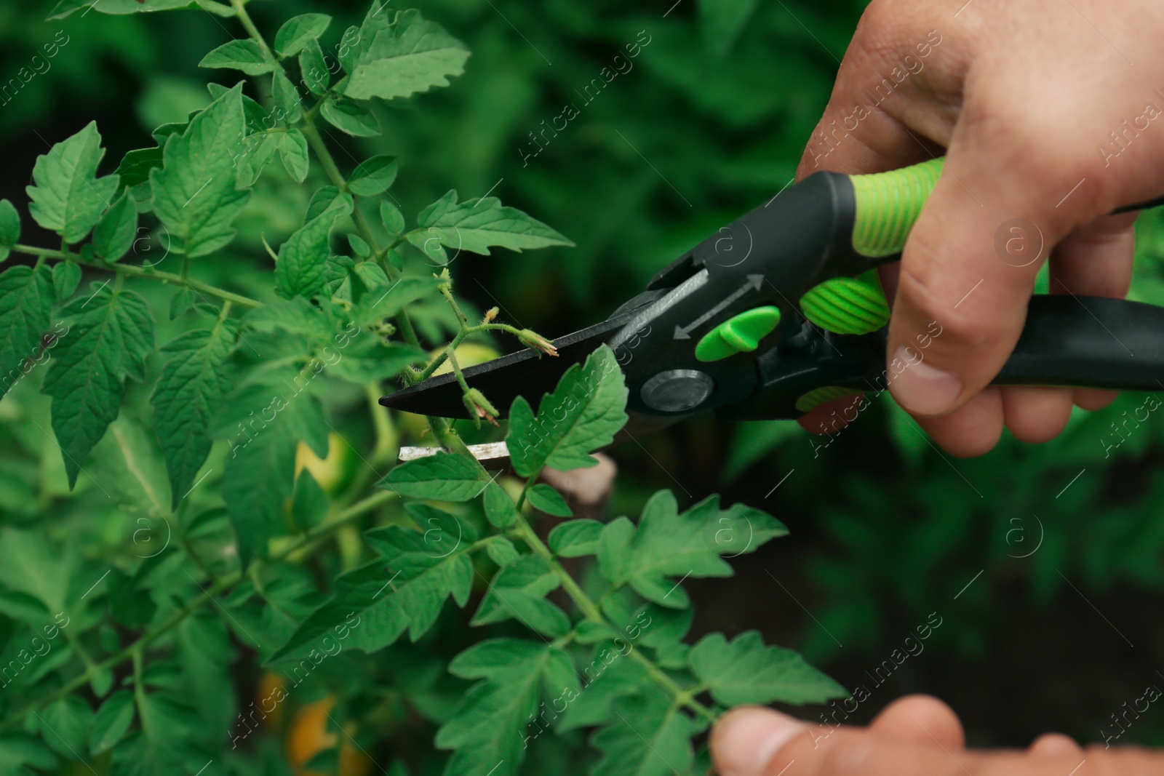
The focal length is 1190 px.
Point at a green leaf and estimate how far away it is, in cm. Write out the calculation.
Position in the image: (397, 585)
Endpoints: (271, 660), (471, 529)
Size in the image = sqrt((471 - 271)**2 + (660 - 529)**2) = 239 px
Real size ~ 4.6 cm
Depth = focal length * real size / size in the image = 1190 * 4.6 / 239 = 22.9 cm
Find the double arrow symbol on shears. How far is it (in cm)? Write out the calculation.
Position in the image: (719, 308)
Endpoints: (675, 339), (762, 276)
Size in the image = sqrt((762 - 675)**2 + (339 - 276)**2) = 107 px
Real size ~ 2.3 cm
Depth = focal length * real size / size in the image = 1190 * 2.3 / 107 = 25.6 cm
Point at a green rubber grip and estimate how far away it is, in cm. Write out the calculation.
Position in the image: (890, 206)
Endpoints: (855, 250), (940, 157)
Size in the image = sqrt((940 - 855)**2 + (250 - 157)**2) = 126 px
Real size ~ 2.7 cm
Depth = focal length * real size / size in the image = 1190 * 2.7 / 126 = 25.5 cm
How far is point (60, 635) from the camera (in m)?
0.282
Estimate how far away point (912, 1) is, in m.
0.310
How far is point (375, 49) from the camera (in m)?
0.246
